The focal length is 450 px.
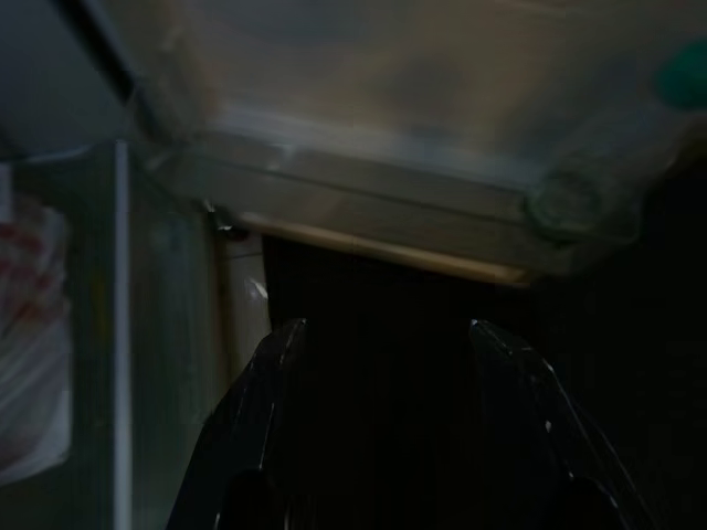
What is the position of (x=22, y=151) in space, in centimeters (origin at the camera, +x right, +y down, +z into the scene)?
(-30.3, -10.1, 40.5)

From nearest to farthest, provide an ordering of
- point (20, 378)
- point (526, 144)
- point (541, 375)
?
point (541, 375) → point (20, 378) → point (526, 144)

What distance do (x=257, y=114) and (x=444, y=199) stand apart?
18.5cm

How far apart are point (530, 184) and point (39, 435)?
17.11 inches

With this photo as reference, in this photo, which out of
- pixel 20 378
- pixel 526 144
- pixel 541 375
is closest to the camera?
pixel 541 375

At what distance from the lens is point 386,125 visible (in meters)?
0.401

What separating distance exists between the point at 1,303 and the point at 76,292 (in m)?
0.062

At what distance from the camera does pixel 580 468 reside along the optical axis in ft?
0.221

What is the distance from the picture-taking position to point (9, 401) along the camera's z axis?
30.6 centimetres

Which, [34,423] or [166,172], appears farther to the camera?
[166,172]

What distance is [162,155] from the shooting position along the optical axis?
0.396m

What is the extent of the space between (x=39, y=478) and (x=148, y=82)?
0.310 metres

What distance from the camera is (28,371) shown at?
320 millimetres

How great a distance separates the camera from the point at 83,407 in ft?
1.148

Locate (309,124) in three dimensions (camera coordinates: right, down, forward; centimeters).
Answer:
(-4.3, -12.6, 40.7)

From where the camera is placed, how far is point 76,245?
0.384 m

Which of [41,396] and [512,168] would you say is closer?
[41,396]

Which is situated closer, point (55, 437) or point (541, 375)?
point (541, 375)

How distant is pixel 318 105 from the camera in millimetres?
391

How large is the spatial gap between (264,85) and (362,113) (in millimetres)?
87

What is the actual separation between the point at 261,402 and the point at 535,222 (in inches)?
14.15

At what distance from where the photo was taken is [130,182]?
0.405m

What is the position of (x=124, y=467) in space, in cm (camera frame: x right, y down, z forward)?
(-18.0, 15.7, 34.4)
